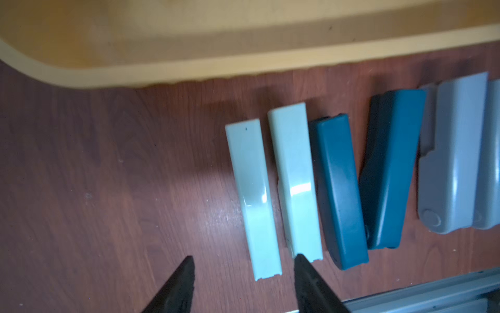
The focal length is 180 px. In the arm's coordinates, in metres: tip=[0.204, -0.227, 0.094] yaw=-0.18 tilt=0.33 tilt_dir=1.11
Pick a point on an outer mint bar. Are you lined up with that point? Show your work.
Outer mint bar: pixel (252, 197)
Spot straight below the gripper: (241, 213)
Offset right in the image ≈ 0.009 m
Offset up in the image ≈ 0.012 m
Image right, in the arm's axes = (cos(yaw), sin(yaw)) = (cos(-0.18), sin(-0.18)) = (0.984, -0.179)
Image up, in the arm's axes = (-sin(yaw), cos(yaw)) = (0.179, 0.984)
Move = offset right × image right + offset up × image up = 0.009 × (0.984, -0.179) + 0.012 × (0.179, 0.984) = (0.011, 0.010) m
Target = tip + move = (0.204, -0.227) + (0.011, 0.010) = (0.215, -0.217) m
Length of the move = √(0.011² + 0.010²) = 0.015 m
Lined up (within 0.02 m)? 0.015 < 0.02, so yes
